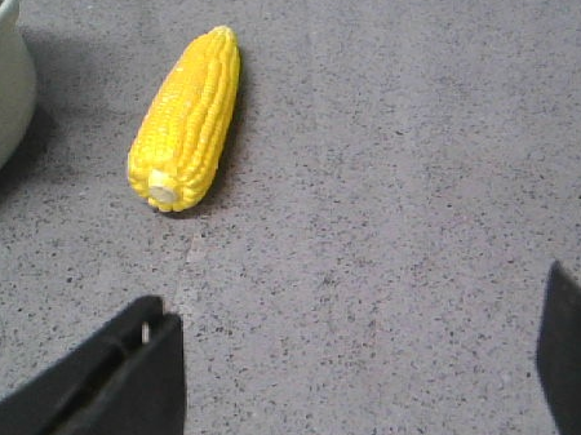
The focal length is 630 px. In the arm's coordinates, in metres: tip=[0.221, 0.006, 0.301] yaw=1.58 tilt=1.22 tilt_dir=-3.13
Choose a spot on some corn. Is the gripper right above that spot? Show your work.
Corn: pixel (174, 154)
Going straight down, the gripper lands: below the picture
Offset right in the picture ~ -0.108 m
Offset up in the picture ~ 0.217 m
Picture right, in the arm's axes = (cos(yaw), sin(yaw)) = (cos(1.58), sin(1.58)) = (-0.009, 1.000)
Picture up, in the arm's axes = (-sin(yaw), cos(yaw)) = (-1.000, -0.009)
Move = offset right * picture right + offset up * picture up = -0.108 * (-0.009, 1.000) + 0.217 * (-1.000, -0.009) = (-0.216, -0.110) m
New position = tip + move = (0.221, 0.006) + (-0.216, -0.110) = (0.005, -0.104) m
Length of the move = sqrt((-0.216)**2 + (-0.110)**2) = 0.242 m
Lined up (within 0.02 m)? 0.242 >= 0.02, so no
